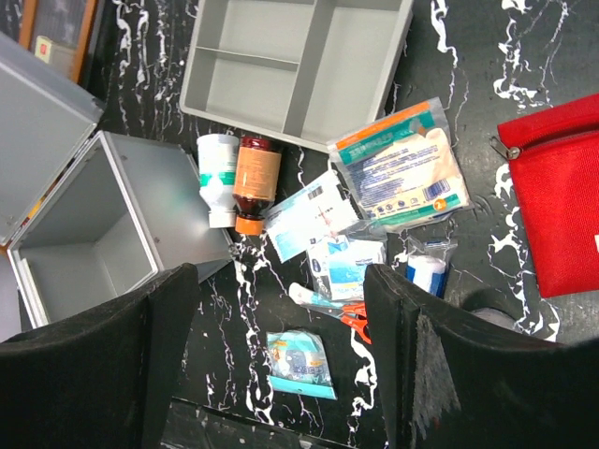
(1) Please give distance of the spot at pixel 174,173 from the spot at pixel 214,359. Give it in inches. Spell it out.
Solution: Nine inches.
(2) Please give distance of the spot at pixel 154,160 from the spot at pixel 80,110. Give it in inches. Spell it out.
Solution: Three inches.
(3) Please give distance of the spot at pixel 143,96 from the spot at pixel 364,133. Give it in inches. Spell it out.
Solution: Fourteen inches.
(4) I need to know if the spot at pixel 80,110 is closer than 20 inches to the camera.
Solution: Yep.
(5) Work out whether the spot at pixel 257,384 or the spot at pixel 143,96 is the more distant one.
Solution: The spot at pixel 143,96.
